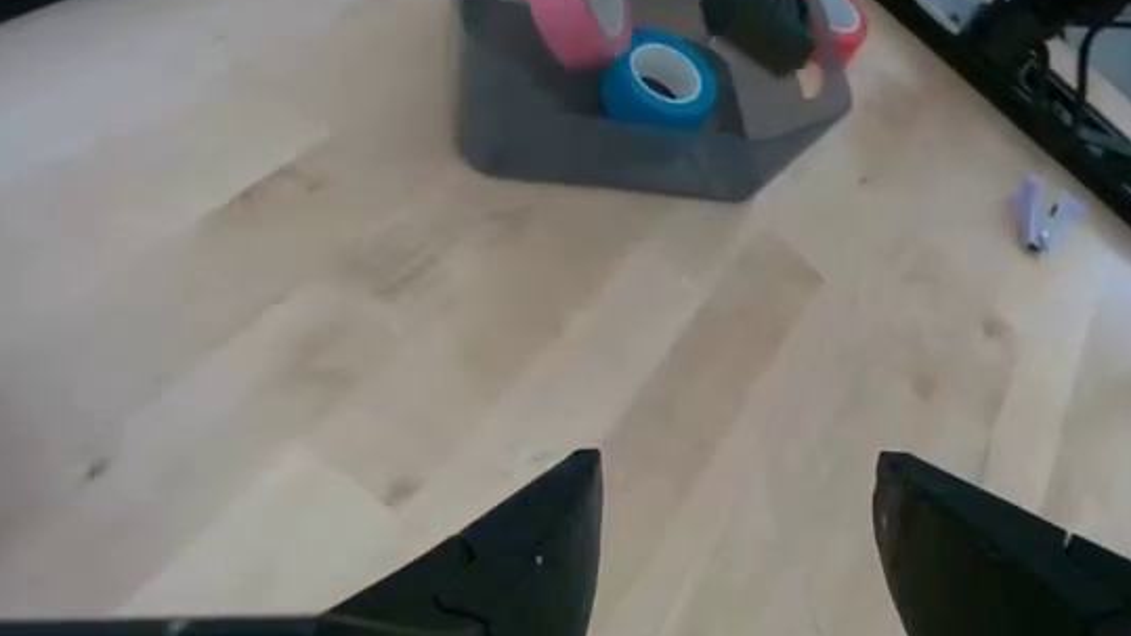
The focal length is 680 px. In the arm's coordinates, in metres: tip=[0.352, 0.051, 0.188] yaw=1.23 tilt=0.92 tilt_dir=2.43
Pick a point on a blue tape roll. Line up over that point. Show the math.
Blue tape roll: at (657, 85)
Where the gripper would land: (492, 612)
Error right in the image ≈ 0.045 m
Error up in the image ≈ 0.258 m
Image right, in the arm's axes = (cos(yaw), sin(yaw)) = (cos(1.23), sin(1.23)) = (0.334, 0.942)
Image up, in the arm's axes = (-sin(yaw), cos(yaw)) = (-0.942, 0.334)
Move = error right × image right + error up × image up = 0.045 × (0.334, 0.942) + 0.258 × (-0.942, 0.334) = (-0.228, 0.129) m
Target = tip + move = (0.352, 0.051) + (-0.228, 0.129) = (0.124, 0.180) m
Distance to move = √((-0.228)² + 0.129²) = 0.262 m
Lined up to begin with (within 0.02 m)? 0.262 ≥ 0.02, so no
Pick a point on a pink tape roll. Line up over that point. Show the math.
Pink tape roll: at (578, 9)
Where the gripper would land: (492, 612)
Error right in the image ≈ -0.009 m, ignoring height (the point only appears right of the landing spot because of the viewpoint)
Error up in the image ≈ 0.241 m
Image right, in the arm's axes = (cos(yaw), sin(yaw)) = (cos(1.23), sin(1.23)) = (0.334, 0.942)
Image up, in the arm's axes = (-sin(yaw), cos(yaw)) = (-0.942, 0.334)
Move = error right × image right + error up × image up = -0.009 × (0.334, 0.942) + 0.241 × (-0.942, 0.334) = (-0.230, 0.072) m
Target = tip + move = (0.352, 0.051) + (-0.230, 0.072) = (0.122, 0.123) m
Distance to move = √((-0.230)² + 0.072²) = 0.241 m
Lined up to begin with (within 0.02 m)? 0.241 ≥ 0.02, so no
